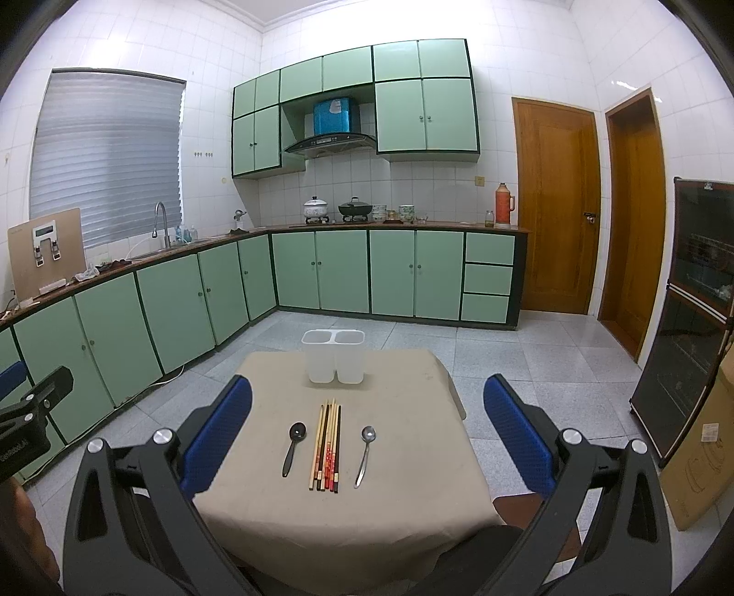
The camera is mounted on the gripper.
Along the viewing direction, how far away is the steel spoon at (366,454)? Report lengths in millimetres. 474 mm.
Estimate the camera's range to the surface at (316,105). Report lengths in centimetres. 211.5 cm.
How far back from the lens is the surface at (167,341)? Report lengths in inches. 56.8 in.
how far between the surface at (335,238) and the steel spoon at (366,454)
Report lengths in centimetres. 194.1 cm.
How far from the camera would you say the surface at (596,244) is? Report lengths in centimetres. 197.9 cm.
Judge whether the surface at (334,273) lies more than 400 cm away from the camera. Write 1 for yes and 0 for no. 0
